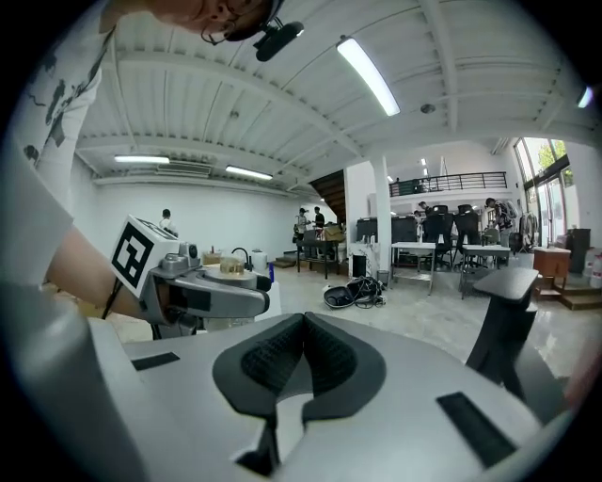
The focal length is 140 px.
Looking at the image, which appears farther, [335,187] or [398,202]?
[398,202]

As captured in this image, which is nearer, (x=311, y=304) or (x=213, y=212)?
(x=311, y=304)

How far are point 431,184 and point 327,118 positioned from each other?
793.2cm

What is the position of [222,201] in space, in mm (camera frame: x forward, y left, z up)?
(4118, 2635, 1296)

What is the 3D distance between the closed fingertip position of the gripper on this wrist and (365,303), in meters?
2.288

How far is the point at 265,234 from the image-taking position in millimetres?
5190

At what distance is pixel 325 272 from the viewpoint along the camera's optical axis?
347.4 centimetres

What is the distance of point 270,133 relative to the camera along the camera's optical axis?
7.855 feet

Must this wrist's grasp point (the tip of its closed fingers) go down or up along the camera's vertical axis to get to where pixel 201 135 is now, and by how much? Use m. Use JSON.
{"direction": "up", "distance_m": 2.186}

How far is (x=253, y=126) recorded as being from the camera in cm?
214.3

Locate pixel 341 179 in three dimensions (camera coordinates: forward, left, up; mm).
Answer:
(4064, -1143, 1921)

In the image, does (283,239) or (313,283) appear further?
(283,239)

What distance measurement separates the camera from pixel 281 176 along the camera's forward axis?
4235 millimetres

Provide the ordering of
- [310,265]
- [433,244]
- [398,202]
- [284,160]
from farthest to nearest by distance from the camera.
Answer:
[398,202], [310,265], [284,160], [433,244]

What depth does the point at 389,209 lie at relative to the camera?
275.2 cm

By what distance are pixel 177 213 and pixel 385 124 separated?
5.519 metres

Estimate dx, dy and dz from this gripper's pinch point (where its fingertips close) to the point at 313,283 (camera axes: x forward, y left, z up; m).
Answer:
(3.037, -0.216, -0.890)

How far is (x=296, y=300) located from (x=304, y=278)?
122.7cm

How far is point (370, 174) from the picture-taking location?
4.325m

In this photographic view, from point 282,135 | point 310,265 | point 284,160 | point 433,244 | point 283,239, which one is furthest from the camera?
point 283,239

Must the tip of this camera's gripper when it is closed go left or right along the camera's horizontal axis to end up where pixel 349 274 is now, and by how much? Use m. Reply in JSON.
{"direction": "right", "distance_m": 0.944}

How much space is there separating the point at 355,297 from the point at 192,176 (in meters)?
4.819

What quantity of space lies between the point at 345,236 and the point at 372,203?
60.13 inches

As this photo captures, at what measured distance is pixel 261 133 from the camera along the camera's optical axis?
2.364m

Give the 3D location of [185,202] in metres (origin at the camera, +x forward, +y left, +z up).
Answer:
(3.382, 3.475, 1.153)

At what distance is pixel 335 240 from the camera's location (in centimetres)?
373.8

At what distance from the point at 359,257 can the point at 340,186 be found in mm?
2731
